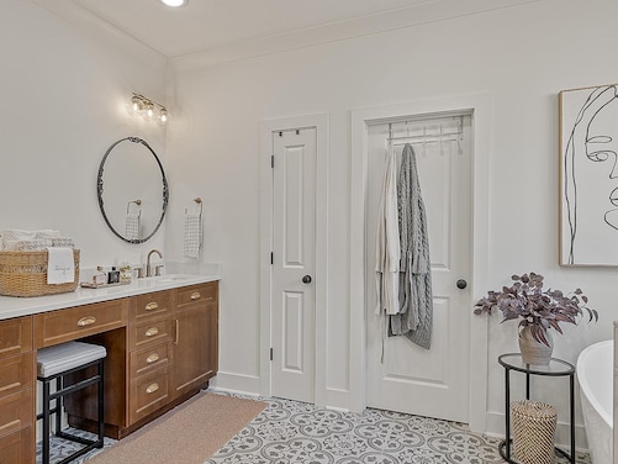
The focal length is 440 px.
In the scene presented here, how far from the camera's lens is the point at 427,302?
3034 mm

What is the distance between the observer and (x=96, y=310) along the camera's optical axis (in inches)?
93.9

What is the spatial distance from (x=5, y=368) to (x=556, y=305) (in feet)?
9.19

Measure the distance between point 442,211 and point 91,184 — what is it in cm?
247

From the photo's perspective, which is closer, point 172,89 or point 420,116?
point 420,116

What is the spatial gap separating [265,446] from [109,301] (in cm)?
127

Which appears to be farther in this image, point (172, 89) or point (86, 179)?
point (172, 89)

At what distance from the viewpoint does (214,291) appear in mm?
3509

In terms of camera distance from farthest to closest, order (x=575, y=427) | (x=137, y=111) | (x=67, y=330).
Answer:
(x=137, y=111)
(x=575, y=427)
(x=67, y=330)

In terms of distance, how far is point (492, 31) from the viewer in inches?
114

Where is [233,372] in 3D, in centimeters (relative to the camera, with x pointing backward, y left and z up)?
(-352, 62, -115)

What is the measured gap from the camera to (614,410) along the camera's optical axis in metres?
0.93

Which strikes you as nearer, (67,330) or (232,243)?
(67,330)

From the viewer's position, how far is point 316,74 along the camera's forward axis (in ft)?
10.9

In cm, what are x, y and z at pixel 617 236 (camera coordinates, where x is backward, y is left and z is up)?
(-257, -173, -3)

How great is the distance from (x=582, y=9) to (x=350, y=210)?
1818 millimetres

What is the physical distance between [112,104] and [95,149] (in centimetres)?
40

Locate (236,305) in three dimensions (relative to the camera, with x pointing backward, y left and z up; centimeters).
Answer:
(-353, 60, -60)

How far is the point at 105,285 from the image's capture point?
2827mm

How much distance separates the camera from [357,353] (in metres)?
3.14

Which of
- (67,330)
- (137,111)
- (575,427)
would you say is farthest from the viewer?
(137,111)

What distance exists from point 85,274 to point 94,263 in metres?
0.12

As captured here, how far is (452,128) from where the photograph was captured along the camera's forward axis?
10.0ft
